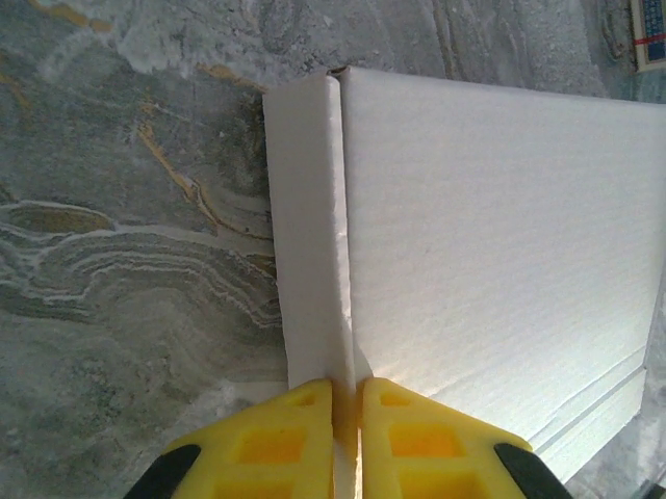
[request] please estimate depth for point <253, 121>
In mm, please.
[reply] Approximately 95 millimetres
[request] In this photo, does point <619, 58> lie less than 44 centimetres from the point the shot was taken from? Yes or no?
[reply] Yes
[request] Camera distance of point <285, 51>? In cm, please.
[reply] Approximately 9.7 centimetres
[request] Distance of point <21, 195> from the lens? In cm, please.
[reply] Approximately 7.0 centimetres
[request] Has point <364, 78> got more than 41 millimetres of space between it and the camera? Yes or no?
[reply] Yes
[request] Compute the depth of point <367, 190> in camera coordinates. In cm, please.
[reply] Approximately 8.0 centimetres
